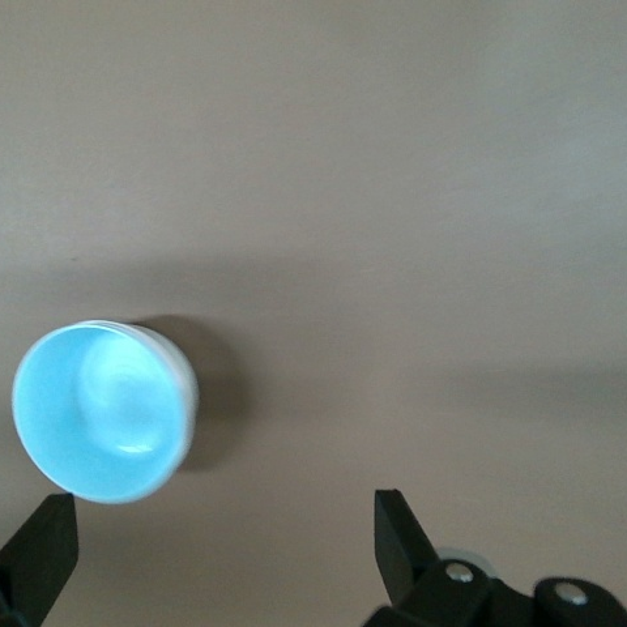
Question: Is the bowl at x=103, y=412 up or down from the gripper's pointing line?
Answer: down

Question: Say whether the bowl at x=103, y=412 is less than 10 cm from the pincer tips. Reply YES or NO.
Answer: NO

